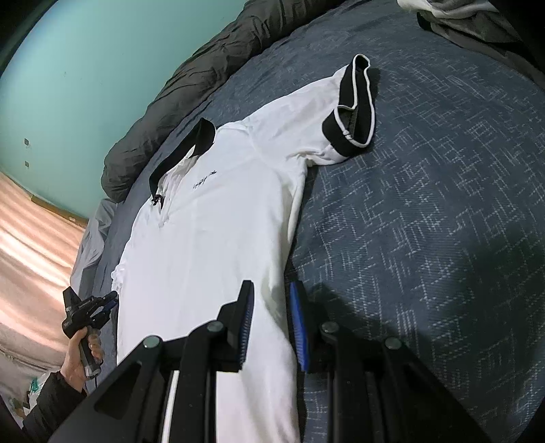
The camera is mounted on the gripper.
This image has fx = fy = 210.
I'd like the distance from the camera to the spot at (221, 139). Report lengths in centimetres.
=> 33.3 cm.
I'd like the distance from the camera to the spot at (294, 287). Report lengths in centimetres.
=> 11.9 cm.
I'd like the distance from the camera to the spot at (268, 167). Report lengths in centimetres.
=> 21.7 cm.
